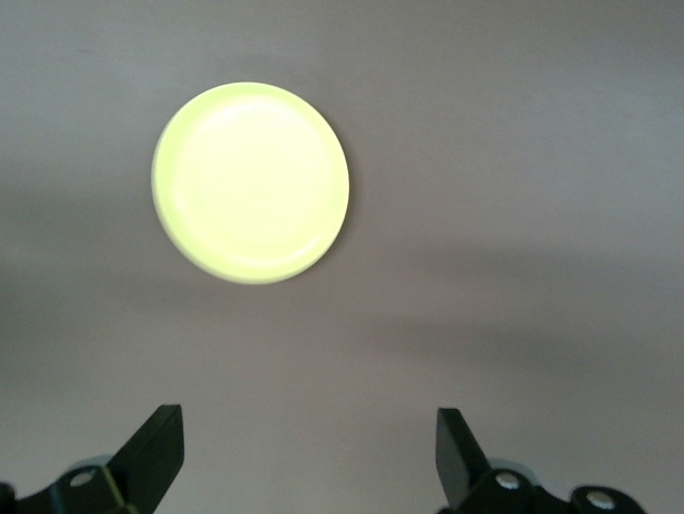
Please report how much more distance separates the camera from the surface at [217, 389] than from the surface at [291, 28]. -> 8.1 centimeters
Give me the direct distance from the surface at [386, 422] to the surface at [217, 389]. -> 19.1 centimeters
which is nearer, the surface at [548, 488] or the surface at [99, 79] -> the surface at [99, 79]
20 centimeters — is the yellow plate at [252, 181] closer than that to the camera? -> no
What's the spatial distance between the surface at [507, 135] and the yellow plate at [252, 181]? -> 24.6 centimeters
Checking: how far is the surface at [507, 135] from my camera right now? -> 40.5 centimeters
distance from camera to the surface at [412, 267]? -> 43.6 centimeters
